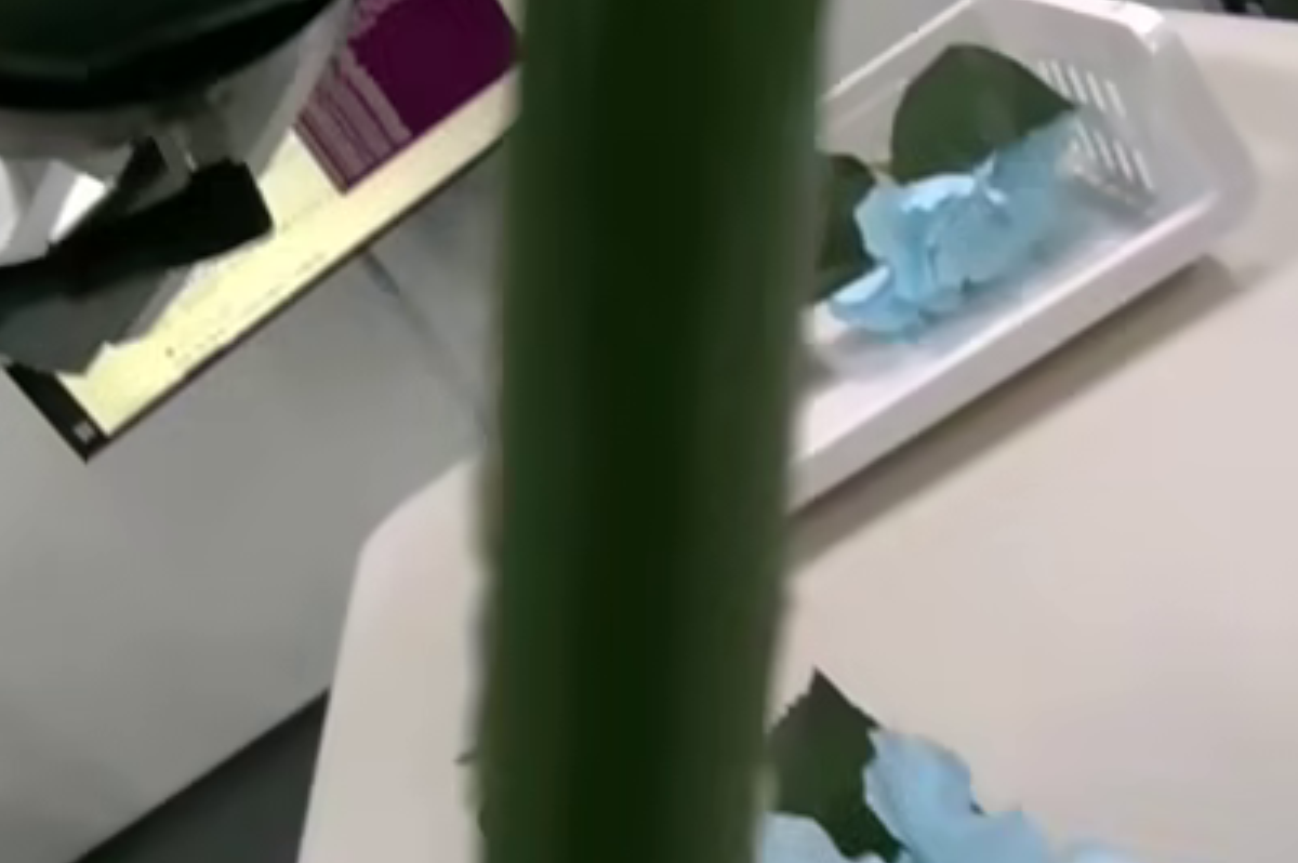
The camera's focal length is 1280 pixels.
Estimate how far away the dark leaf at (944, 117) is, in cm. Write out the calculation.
Real size: about 7.9 cm
Opposite edges: (894, 147), (1026, 71)
Apparent size = sqrt((1026 - 894)^2 + (147 - 71)^2) = 152 px
Distance = focal length * real size / apparent size = 1280 * 7.9 / 152 = 66.5 cm
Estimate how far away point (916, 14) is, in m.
2.321
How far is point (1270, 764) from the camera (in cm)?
36.7
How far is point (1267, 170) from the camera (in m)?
0.642
